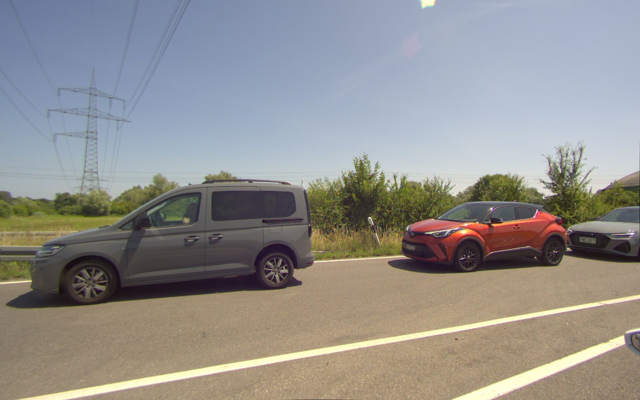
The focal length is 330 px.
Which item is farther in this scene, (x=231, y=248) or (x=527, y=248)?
(x=527, y=248)

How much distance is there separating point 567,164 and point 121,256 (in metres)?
19.5

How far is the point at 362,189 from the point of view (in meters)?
18.9

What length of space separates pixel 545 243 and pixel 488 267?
1.97 metres

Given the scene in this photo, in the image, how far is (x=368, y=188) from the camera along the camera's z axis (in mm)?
18855

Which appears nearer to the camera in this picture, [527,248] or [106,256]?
[106,256]

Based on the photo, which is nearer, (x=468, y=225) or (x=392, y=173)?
(x=468, y=225)

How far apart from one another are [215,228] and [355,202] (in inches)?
562

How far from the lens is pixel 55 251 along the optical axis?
467 centimetres

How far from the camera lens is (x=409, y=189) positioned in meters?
19.9

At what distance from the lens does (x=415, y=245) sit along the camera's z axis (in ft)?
24.9

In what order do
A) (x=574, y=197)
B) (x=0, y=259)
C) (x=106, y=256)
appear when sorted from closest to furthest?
(x=106, y=256), (x=0, y=259), (x=574, y=197)

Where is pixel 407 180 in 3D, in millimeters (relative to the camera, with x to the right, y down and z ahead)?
(5465, -1375, 21069)

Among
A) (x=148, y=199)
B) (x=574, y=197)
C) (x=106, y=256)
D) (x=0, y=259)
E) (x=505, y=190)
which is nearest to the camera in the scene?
(x=106, y=256)

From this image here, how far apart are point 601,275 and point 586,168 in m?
13.0

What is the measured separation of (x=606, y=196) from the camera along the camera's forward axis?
17.9 metres

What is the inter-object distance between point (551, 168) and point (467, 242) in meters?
12.5

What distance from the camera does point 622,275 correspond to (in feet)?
22.4

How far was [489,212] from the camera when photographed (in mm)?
8194

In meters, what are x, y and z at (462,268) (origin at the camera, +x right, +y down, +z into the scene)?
(3.12, 1.40, 7.32)

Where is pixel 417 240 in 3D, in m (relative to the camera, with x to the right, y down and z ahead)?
(2.23, 0.85, 7.70)

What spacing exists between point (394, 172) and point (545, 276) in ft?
44.4

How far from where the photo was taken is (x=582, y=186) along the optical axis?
18136mm
